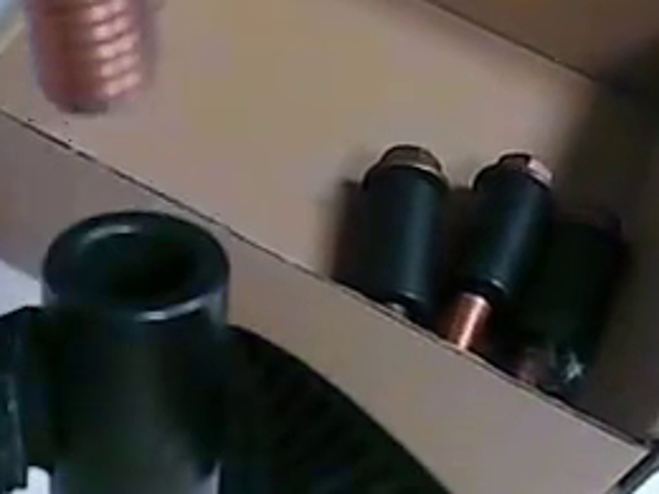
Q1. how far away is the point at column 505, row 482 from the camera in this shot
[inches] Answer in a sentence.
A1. In camera coordinates, the point at column 505, row 482 has a depth of 10 in.

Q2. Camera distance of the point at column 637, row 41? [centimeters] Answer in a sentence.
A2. The camera sees the point at column 637, row 41 at a depth of 34 cm.

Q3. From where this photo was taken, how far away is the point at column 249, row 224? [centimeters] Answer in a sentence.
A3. The point at column 249, row 224 appears at a camera distance of 28 cm.

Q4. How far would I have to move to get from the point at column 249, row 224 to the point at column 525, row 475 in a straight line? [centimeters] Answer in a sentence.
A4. The real-world distance between the point at column 249, row 224 and the point at column 525, row 475 is approximately 9 cm.

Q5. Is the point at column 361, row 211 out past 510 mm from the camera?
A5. No

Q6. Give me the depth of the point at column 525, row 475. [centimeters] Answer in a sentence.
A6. The point at column 525, row 475 sits 24 cm from the camera.

